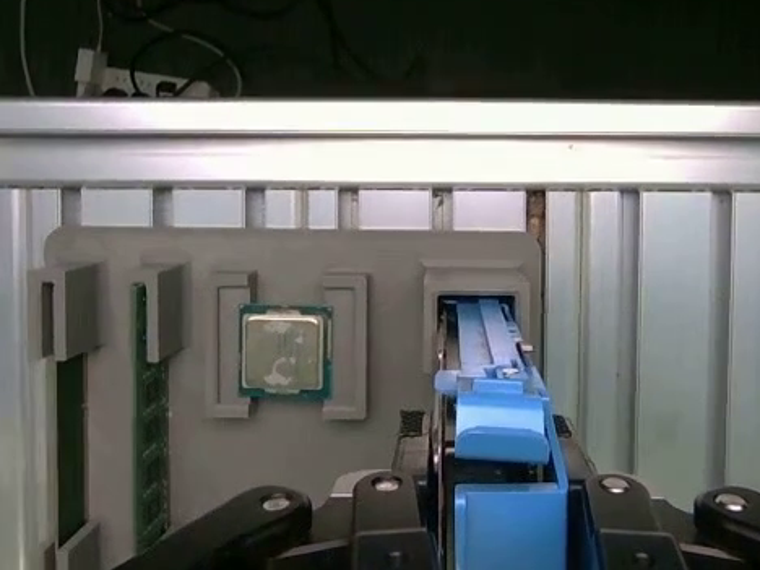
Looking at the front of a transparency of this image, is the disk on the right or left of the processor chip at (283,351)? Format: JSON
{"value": "right"}
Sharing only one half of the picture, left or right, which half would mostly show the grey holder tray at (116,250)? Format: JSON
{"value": "left"}
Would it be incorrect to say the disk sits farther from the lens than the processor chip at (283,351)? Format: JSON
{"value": "yes"}
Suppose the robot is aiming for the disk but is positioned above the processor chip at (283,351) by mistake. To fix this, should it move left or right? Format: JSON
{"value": "right"}
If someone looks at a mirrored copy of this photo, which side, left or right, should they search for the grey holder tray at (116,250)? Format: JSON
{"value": "right"}
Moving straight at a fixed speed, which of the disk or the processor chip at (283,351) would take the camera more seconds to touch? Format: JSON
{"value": "the processor chip"}
